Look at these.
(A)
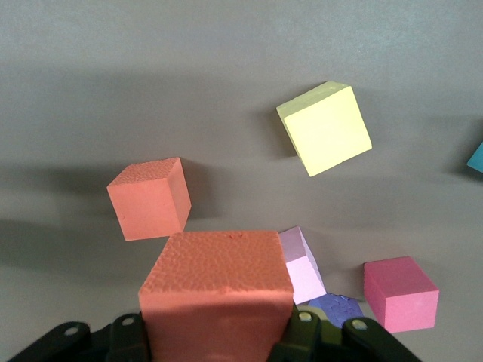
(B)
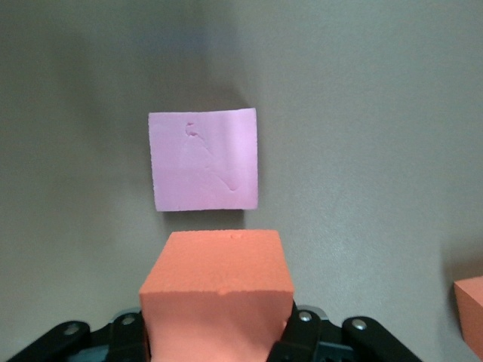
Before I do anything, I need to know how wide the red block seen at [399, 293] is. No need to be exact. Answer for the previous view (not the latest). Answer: 90 mm
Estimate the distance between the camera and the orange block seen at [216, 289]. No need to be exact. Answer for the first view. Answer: The depth is 111 mm.
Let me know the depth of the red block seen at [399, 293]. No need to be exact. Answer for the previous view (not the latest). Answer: The depth is 325 mm.
